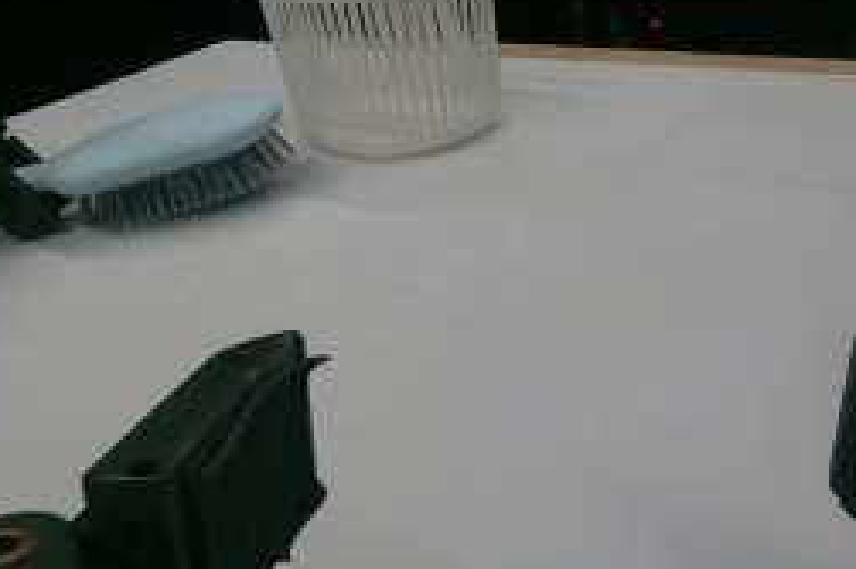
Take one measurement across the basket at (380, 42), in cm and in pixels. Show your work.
Physical size ≈ 11.6 cm
Edges: (280, 61), (497, 38)
Size in pixels = √((497 − 280)² + (61 − 38)²) = 218 px
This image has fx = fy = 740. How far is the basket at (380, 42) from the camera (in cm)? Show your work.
Depth = focal length × physical size ÷ size in pixels = 740 × 11.6 ÷ 218 = 39.4 cm
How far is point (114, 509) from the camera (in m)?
0.065
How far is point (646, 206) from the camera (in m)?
0.320
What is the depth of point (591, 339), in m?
0.245
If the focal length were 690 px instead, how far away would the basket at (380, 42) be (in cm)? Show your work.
Depth = focal length × physical size ÷ size in pixels = 690 × 11.6 ÷ 218 = 36.7 cm
